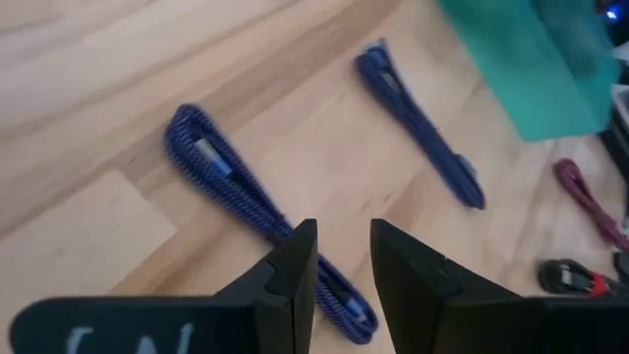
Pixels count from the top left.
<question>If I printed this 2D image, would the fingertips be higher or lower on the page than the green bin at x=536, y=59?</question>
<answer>Lower</answer>
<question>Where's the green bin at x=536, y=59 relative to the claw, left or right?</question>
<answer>Right</answer>
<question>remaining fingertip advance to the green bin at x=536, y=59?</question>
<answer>23.2 cm</answer>
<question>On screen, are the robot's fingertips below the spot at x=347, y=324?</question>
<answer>No</answer>
